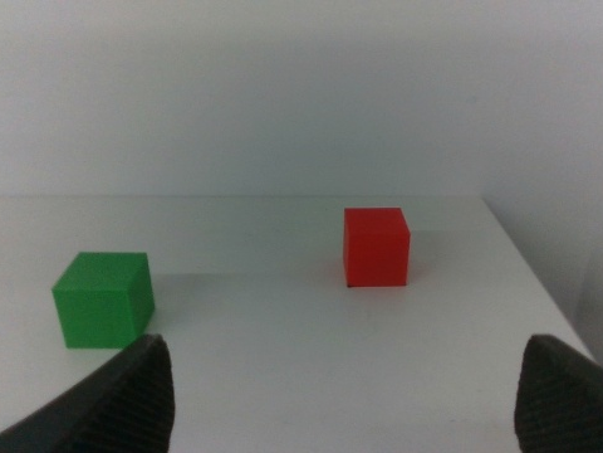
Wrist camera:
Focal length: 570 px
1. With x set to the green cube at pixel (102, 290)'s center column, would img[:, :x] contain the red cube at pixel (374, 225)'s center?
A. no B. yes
A.
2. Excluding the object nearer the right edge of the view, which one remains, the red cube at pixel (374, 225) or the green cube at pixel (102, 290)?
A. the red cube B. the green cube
B.
